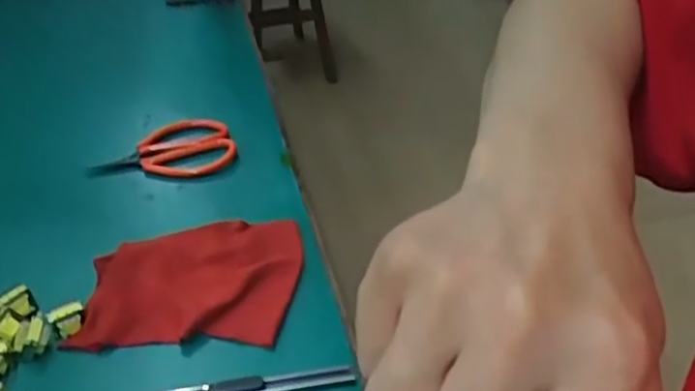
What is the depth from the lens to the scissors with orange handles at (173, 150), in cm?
53.0
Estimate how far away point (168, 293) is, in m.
0.41
